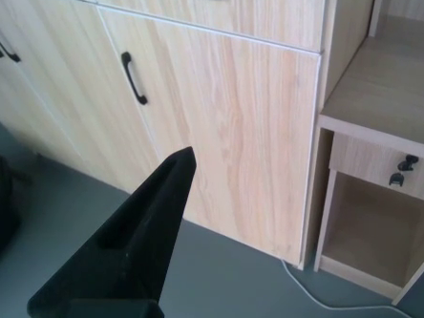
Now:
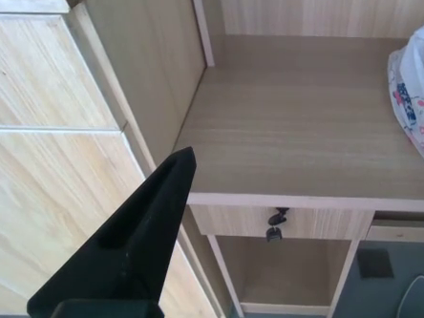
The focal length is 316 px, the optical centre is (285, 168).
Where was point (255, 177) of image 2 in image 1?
[398, 125]
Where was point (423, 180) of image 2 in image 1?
out of view
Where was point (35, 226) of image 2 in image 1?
[212, 124]
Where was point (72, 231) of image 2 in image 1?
[235, 134]
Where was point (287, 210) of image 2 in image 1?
[416, 161]
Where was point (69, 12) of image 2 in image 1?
out of view
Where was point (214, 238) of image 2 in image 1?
[335, 175]
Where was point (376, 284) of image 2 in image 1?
out of view
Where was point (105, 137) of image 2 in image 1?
[305, 56]
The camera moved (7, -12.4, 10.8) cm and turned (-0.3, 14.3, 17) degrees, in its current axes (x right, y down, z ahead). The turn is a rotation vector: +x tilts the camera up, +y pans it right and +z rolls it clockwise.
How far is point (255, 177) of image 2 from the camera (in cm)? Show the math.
Same point in image 1: (398, 125)
Lens distortion: small
Corrected for the turn = (398, 125) rotated by (0.3, -14.3, -17) degrees = (299, 107)
Parallax in y = 107 - 177 = -70 px
Pixels from centre = 107 - 168 = -61 px
Depth = (focal length * move down - pixels from centre * move ahead) / parallax = (316 * (-12.4) - (-61) * 10.8) / (-70) = (-3918.4 - (-658.8)) / (-70) = -3259.6 / (-70) = 46.6 cm
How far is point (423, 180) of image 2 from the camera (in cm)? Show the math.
Same point in image 1: out of view, so can't triangulate
Estimated depth ≈ 46.2 cm
